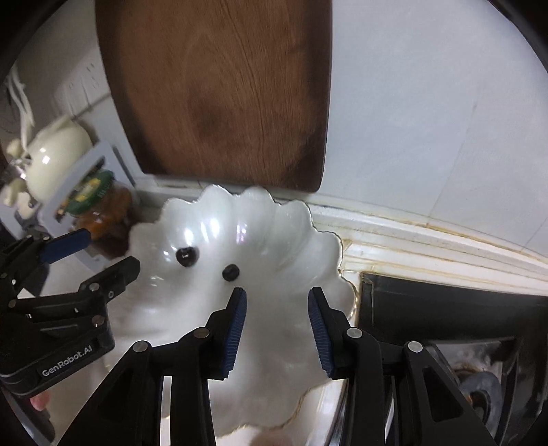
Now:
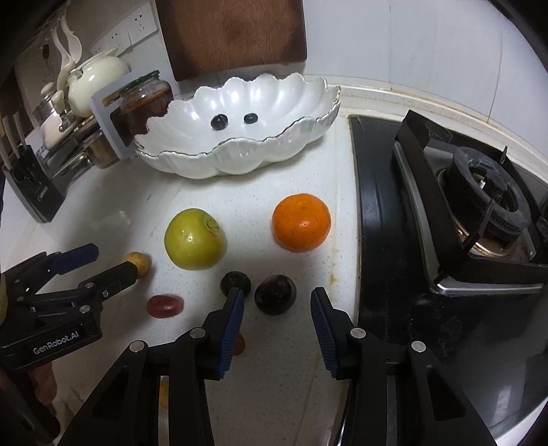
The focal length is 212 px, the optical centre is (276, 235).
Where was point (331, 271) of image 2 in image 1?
out of view
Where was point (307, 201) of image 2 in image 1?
out of view
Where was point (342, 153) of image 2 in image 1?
hidden
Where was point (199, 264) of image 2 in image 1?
out of view
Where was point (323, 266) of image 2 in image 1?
out of view
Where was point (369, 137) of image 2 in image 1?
[375, 332]
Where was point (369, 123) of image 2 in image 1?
[384, 296]
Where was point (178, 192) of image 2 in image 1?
hidden
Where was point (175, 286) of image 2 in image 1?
out of view
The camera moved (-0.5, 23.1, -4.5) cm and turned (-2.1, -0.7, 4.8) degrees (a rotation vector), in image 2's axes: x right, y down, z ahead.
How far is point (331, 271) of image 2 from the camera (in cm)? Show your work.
Match in image 1: out of view, so can't triangulate
Depth ≈ 15.6 cm
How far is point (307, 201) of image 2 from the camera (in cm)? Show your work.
Match in image 1: out of view, so can't triangulate
Depth ≈ 15.2 cm
